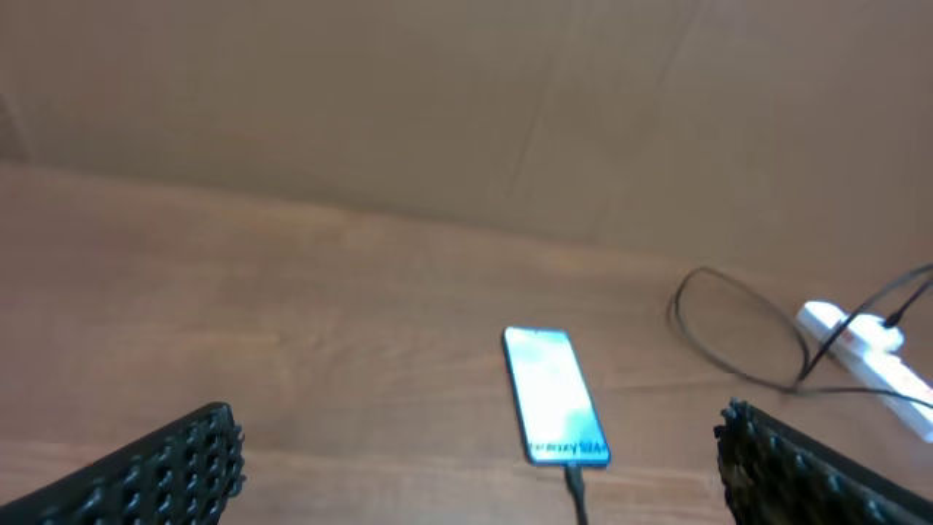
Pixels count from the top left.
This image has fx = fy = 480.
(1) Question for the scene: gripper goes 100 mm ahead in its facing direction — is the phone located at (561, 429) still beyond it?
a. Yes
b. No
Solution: a.
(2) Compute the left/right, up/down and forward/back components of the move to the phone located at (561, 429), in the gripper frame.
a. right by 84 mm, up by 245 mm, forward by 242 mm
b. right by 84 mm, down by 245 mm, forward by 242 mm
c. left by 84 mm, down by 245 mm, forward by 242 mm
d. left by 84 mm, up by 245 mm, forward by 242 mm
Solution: b.
